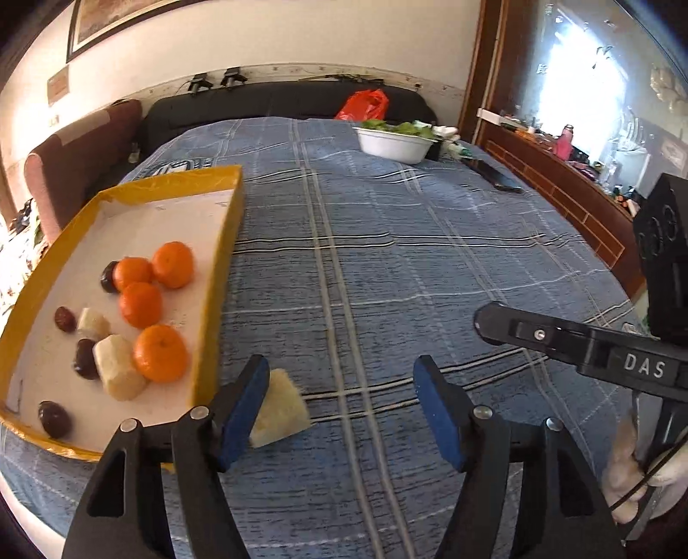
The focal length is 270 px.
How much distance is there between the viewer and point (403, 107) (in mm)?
1296

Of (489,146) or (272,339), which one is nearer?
(272,339)

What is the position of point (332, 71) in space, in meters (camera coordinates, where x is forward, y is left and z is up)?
(1.262, 0.066, 1.391)

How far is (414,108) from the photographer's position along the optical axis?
1307mm

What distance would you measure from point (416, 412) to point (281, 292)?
5.15 inches

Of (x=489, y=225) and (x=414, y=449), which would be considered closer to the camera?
(x=414, y=449)

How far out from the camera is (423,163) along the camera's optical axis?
0.444 meters

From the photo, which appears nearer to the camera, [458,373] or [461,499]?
[461,499]

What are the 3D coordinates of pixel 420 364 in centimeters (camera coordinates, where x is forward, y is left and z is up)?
(10.6, -3.3, -3.2)

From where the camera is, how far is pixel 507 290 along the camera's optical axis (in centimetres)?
23.1

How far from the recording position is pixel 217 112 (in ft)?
3.697

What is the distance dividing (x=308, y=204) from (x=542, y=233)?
13.67 inches

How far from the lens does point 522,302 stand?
0.219 metres

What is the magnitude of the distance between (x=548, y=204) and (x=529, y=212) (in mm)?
98

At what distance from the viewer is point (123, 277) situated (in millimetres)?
152

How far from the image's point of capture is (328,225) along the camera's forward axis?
274 mm

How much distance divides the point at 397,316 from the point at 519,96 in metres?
1.734

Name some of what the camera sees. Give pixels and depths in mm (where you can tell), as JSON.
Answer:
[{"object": "blue plaid cloth", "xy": [386, 267], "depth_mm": 237}, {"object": "dark phone", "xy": [494, 175], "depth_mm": 464}, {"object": "yellow-walled tray", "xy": [223, 275]}, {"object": "black sofa", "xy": [266, 103], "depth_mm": 1179}, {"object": "pale fruit chunk", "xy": [279, 407], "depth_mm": 113}, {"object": "red bag", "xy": [363, 105], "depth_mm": 968}]
